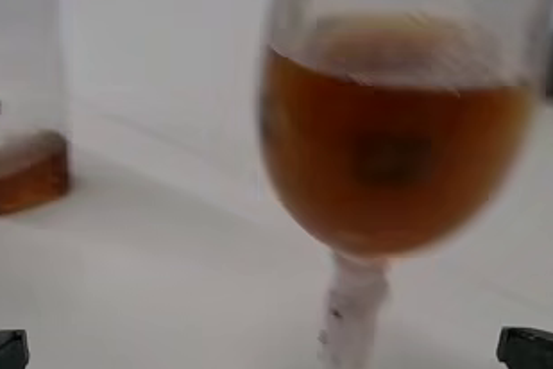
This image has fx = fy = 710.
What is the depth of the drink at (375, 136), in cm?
16.7
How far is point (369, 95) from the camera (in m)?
0.15
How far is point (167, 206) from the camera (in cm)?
38.5
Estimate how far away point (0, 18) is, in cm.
32.7
